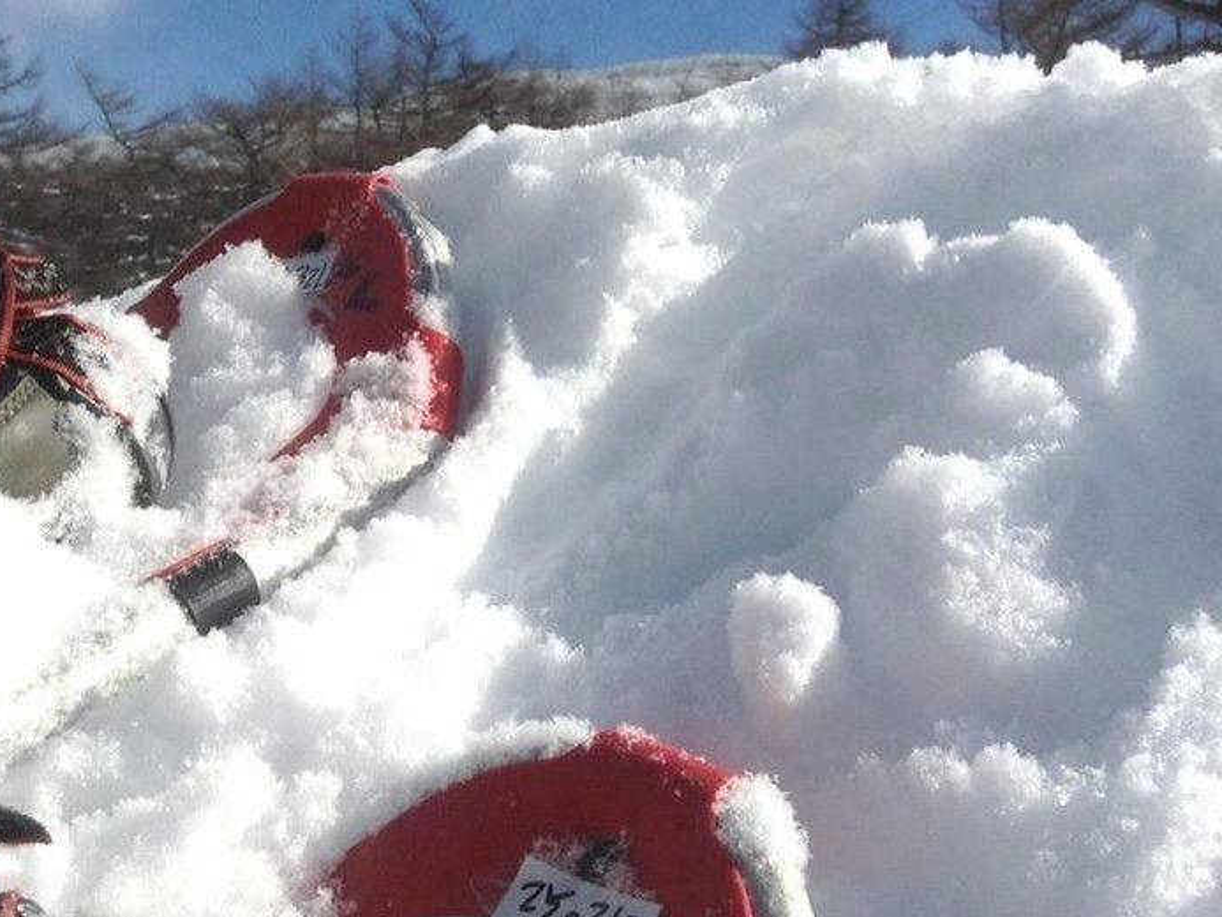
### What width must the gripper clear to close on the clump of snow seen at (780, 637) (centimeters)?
4.9 centimeters

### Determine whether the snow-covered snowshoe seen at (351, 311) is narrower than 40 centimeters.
yes

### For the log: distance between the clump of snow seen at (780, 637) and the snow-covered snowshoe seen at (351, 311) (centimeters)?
42.7 centimeters

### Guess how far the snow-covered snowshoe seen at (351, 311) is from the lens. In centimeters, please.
117.8 centimeters

